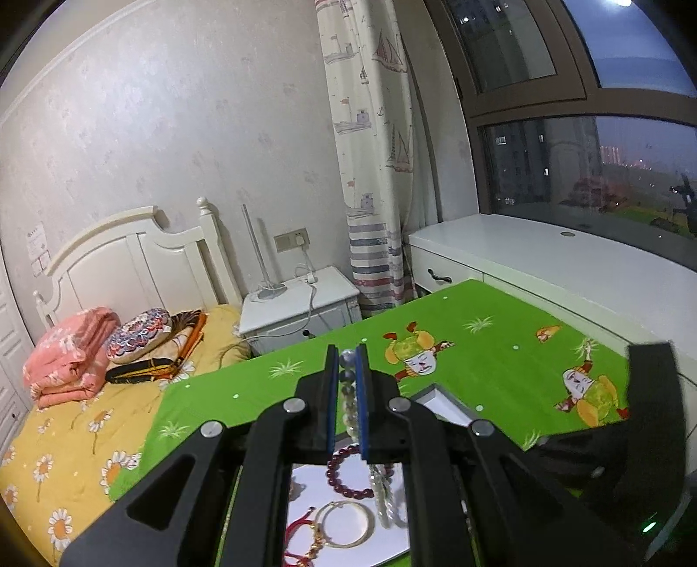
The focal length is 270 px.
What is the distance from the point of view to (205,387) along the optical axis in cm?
47.4

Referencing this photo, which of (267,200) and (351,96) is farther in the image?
(267,200)

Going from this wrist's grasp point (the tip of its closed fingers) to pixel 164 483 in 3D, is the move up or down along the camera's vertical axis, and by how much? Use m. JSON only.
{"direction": "down", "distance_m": 0.017}

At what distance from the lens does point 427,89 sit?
0.815 metres

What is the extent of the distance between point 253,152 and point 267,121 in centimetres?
17.7

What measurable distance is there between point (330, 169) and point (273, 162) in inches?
11.69

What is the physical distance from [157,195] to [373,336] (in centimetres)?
128.5

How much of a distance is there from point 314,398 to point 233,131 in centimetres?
139.5

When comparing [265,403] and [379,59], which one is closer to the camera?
[265,403]

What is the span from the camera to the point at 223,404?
16.64 inches

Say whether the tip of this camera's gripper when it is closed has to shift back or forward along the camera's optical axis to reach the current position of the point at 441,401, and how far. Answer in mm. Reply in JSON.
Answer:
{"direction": "forward", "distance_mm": 200}

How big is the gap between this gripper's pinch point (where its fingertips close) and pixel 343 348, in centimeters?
39.2

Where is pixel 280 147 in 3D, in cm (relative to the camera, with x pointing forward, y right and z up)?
(118.3, -33.2, 69.6)

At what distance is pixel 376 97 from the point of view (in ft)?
2.310

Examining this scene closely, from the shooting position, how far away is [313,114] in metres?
1.159

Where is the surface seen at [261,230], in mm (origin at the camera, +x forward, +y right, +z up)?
(1300, -439, 291)

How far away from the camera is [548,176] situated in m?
0.675

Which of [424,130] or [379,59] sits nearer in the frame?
[379,59]

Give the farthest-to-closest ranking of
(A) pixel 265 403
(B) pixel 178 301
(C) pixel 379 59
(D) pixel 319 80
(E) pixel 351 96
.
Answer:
(B) pixel 178 301 → (D) pixel 319 80 → (E) pixel 351 96 → (C) pixel 379 59 → (A) pixel 265 403

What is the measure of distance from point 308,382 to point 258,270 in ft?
4.421

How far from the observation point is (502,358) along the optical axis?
0.376 meters

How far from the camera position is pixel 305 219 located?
4.434 ft

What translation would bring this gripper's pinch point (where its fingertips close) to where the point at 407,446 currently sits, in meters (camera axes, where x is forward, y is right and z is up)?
(-0.064, 0.017, -0.011)

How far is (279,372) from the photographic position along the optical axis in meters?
0.485

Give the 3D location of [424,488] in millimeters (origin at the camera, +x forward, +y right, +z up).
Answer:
(47, 18, -46)

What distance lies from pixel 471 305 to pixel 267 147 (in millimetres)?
1167

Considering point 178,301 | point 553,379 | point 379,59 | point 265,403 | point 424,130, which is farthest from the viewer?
point 178,301
